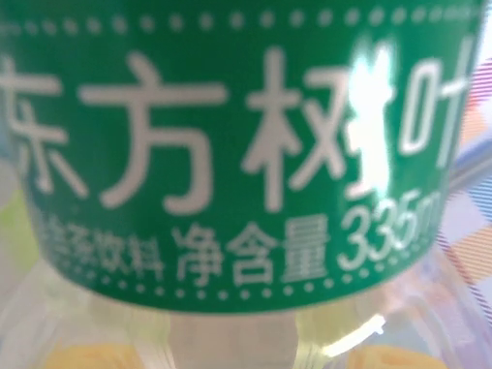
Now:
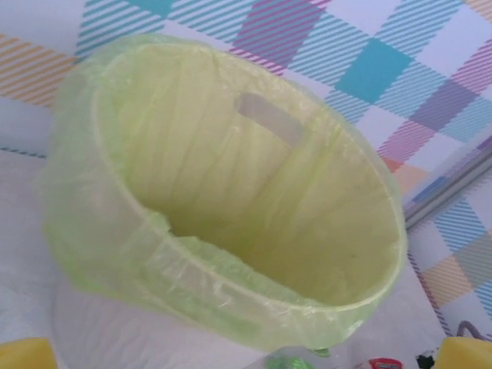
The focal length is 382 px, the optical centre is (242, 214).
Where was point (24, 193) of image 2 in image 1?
out of view
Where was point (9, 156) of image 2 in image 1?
out of view
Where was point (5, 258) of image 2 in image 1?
out of view
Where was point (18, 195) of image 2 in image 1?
out of view
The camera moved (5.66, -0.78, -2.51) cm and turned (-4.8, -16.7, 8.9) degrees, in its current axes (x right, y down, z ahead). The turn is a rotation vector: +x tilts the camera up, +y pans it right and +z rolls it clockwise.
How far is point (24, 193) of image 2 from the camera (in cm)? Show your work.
In image 1: out of view, so can't triangulate
Depth by eye ≈ 50.3 cm
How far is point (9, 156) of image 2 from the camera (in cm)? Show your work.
In image 1: out of view, so can't triangulate
Depth by eye ≈ 52.4 cm
